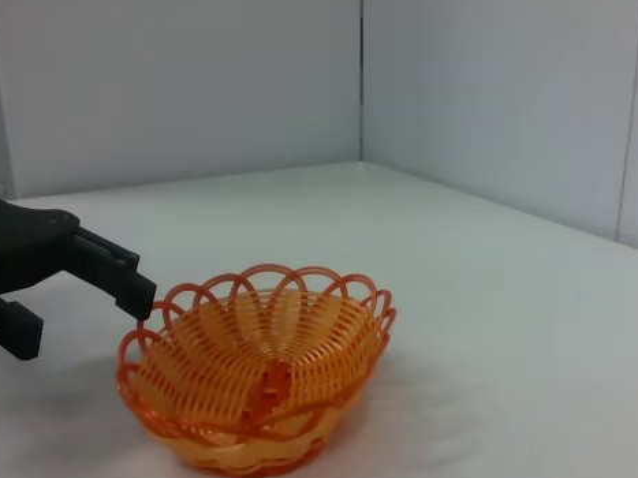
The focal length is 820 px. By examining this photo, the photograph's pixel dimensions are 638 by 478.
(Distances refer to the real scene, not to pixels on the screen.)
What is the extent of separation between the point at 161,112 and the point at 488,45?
35.7 centimetres

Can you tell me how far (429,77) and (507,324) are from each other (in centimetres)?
42.9

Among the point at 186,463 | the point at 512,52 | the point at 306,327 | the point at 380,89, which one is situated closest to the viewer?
the point at 186,463

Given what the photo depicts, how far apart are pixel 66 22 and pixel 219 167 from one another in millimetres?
221

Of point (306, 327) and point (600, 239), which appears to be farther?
point (600, 239)

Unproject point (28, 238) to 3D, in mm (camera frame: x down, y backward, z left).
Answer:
(0, -401, 139)

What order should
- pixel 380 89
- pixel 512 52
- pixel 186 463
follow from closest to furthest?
pixel 186 463 → pixel 512 52 → pixel 380 89

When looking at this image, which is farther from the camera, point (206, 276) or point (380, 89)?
point (380, 89)

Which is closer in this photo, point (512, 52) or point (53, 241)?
point (53, 241)

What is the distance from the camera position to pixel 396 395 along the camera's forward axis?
1.391 feet

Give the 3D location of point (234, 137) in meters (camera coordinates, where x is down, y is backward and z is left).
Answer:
(-0.117, -0.958, 0.097)

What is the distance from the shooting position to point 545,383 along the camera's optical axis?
43.5 cm

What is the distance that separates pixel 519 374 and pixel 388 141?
1.837ft

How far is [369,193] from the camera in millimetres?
867

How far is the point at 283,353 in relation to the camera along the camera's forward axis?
431 millimetres

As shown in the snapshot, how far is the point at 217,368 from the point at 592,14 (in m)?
0.445

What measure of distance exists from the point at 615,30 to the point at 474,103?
0.188 metres

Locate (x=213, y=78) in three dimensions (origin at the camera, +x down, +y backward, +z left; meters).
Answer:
(-0.178, -0.930, 0.116)

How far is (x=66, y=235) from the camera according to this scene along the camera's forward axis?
41.4cm

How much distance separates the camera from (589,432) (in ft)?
1.263

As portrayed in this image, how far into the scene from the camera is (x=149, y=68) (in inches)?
35.32

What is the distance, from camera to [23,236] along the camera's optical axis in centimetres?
40.1

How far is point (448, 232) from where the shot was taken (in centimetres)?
71.5
